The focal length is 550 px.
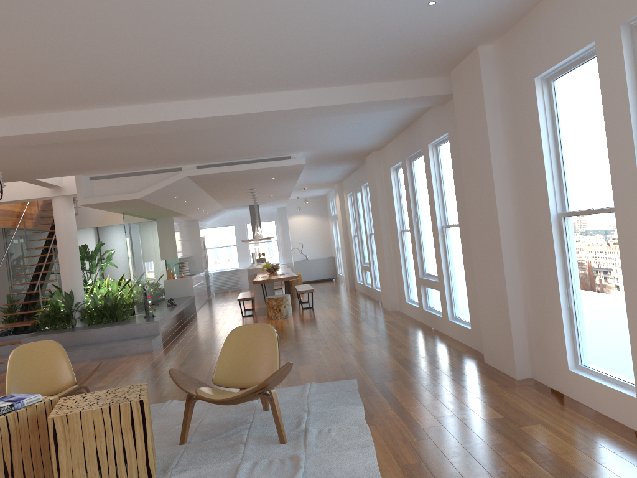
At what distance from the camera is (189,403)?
3.97 m

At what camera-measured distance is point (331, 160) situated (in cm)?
972

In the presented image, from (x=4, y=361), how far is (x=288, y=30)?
267 inches

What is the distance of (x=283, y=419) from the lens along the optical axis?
14.0ft

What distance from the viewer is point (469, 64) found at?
4.82m

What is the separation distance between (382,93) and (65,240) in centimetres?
635

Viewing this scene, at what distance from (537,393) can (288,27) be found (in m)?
3.23

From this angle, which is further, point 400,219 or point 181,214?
point 181,214

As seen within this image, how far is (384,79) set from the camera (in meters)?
5.26

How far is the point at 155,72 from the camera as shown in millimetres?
4301

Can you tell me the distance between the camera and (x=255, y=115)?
537cm

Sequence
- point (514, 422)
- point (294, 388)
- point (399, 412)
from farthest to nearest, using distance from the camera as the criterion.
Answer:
point (294, 388) → point (399, 412) → point (514, 422)

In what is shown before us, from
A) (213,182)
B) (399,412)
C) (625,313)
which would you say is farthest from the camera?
(213,182)

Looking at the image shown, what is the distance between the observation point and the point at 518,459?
3.10 m

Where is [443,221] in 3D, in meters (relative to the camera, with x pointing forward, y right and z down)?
(6.65, 1.50, -0.21)

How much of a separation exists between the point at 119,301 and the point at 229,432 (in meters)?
5.79

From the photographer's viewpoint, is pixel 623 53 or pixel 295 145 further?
pixel 295 145

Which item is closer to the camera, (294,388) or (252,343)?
(252,343)

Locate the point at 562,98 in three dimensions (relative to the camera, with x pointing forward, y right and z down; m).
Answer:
(3.88, 1.72, -0.99)

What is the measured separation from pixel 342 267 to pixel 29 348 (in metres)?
11.6

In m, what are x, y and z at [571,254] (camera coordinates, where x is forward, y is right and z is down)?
(3.93, 1.80, 0.11)

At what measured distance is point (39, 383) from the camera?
4790 millimetres

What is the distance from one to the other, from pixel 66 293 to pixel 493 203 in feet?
23.5
